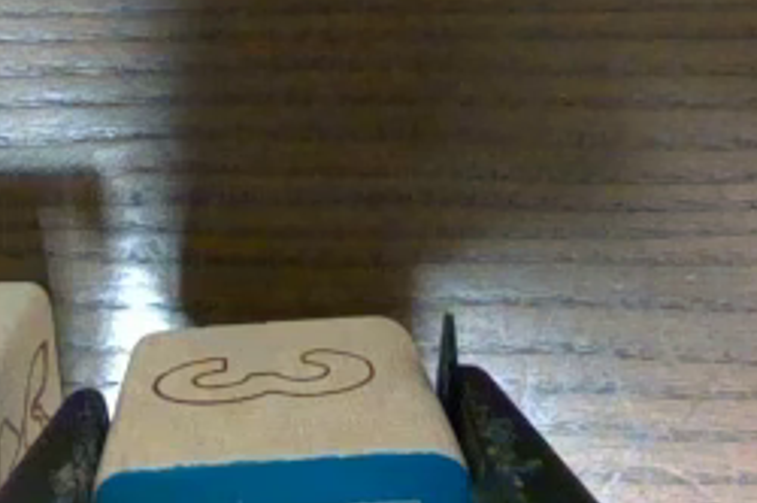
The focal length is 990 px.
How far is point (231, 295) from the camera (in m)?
0.12
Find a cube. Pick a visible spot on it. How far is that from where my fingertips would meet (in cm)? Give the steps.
Where the fingertips would meet: pixel (254, 471), depth ≈ 9.5 cm
Cube: pixel (283, 477), depth ≈ 7.6 cm
Ahead = object depth − fingertip depth = 7.6 − 9.5 = -1.9 cm
Right of the fingertips ≈ 0.2 cm
Down from the fingertips ≈ -0.6 cm
Total distance = √(ahead² + right² + down²) = √((-1.9)² + 0.2² + (-0.6)²) = 2.0 cm
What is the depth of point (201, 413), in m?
0.08
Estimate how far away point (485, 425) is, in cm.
8.1
